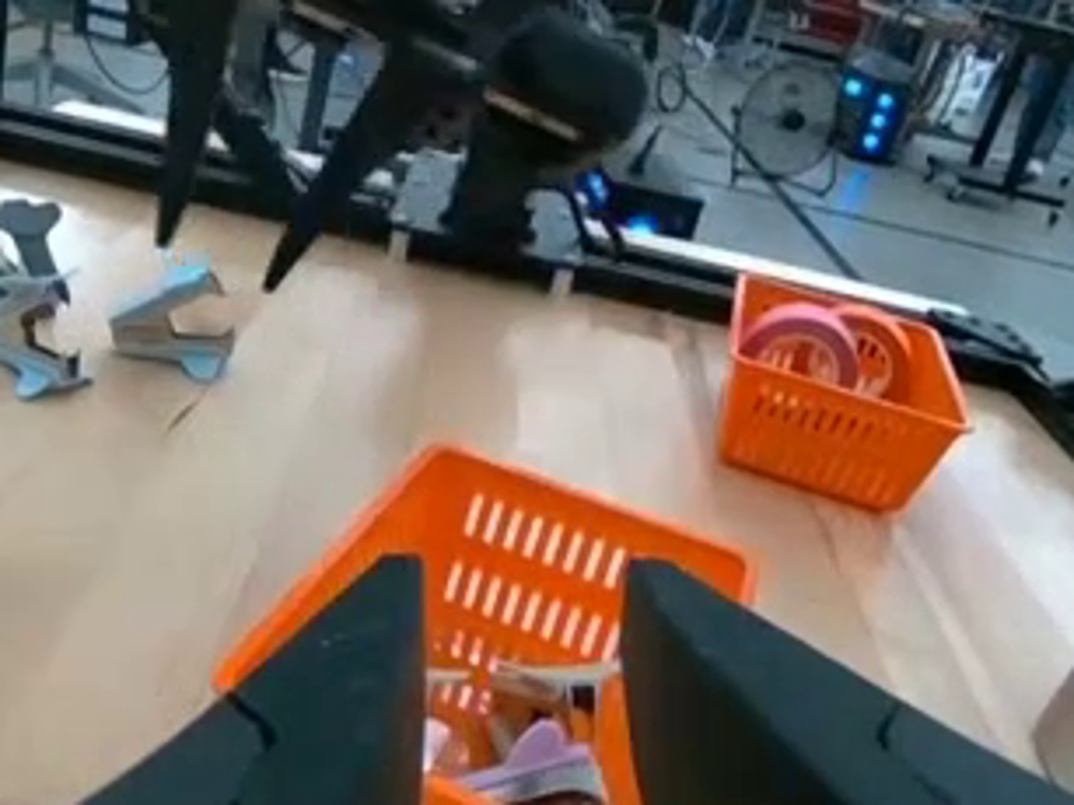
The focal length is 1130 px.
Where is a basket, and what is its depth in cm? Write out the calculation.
Location: (848, 442)
Edge pixels: (734, 367), (961, 437)
Span in pixels = √((961 - 734)² + (437 - 367)²) = 238 px
Real span ≈ 10.5 cm
Distance = focal length · real span / span in pixels = 1130 · 10.5 / 238 = 49.9 cm
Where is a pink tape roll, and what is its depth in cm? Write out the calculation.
Location: (795, 337)
Edge pixels: (754, 323), (854, 354)
Span in pixels = √((854 - 754)² + (354 - 323)²) = 105 px
Real span ≈ 5.5 cm
Distance = focal length · real span / span in pixels = 1130 · 5.5 / 105 = 59.2 cm
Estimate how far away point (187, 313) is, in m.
0.57
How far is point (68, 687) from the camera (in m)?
0.32
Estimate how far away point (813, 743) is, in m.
0.07
